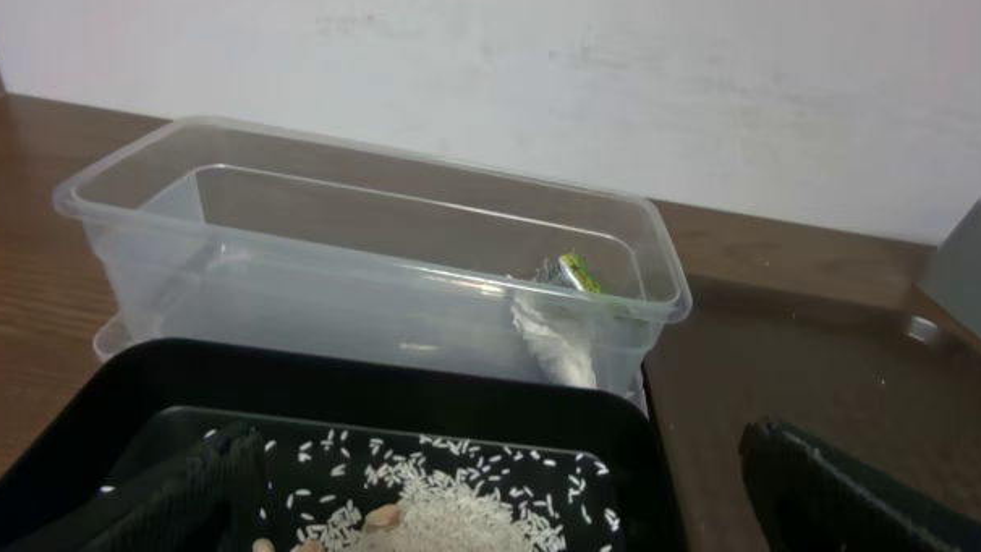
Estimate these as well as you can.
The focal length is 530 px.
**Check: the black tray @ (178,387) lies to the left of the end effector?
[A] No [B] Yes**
B

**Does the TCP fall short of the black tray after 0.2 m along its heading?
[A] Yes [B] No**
B

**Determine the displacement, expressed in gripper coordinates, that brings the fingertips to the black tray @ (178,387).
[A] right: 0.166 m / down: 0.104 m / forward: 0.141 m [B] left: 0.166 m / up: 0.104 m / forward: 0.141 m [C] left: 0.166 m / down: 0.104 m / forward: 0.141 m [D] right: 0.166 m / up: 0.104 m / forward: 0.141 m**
C

